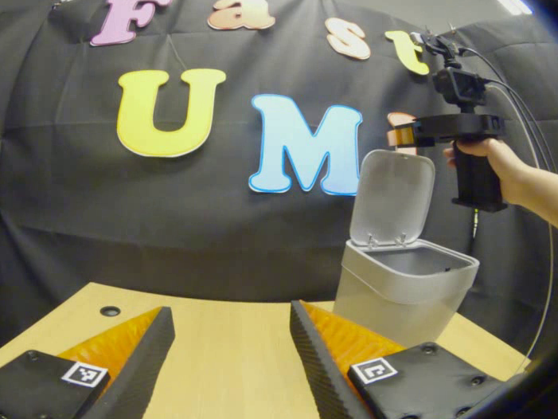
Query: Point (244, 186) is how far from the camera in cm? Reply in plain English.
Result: Close to 76.1 centimetres.
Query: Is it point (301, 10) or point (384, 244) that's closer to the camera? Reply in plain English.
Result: Point (384, 244) is closer to the camera.
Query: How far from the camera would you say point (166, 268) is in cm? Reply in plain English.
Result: I'd say 75.5 centimetres.
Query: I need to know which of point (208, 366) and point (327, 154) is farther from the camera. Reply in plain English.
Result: I think point (327, 154).
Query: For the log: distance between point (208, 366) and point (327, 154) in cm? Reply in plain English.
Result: Around 77.0 centimetres, point to point.
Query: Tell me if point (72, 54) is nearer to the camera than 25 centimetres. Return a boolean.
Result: false
